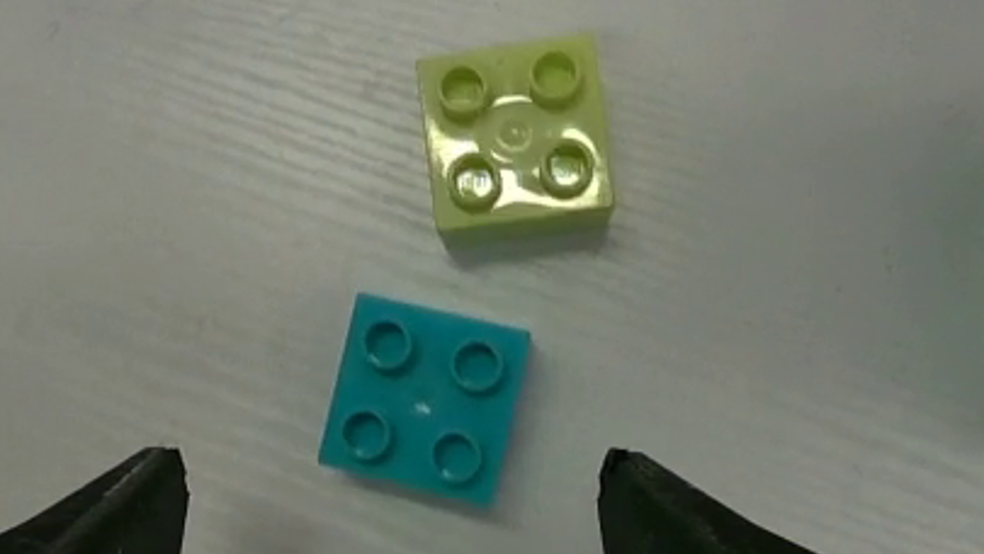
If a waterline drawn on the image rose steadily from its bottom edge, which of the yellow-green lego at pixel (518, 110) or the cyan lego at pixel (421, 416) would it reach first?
The cyan lego
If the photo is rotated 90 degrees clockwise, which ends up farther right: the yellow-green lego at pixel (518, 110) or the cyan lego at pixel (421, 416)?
The yellow-green lego
